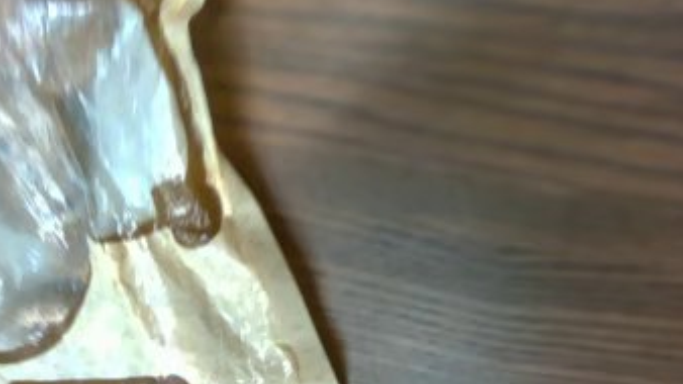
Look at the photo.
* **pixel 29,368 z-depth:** 0.205 metres
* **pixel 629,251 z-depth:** 0.186 metres
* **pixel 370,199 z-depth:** 0.193 metres
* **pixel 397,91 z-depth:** 0.181 metres
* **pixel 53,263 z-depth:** 0.190 metres
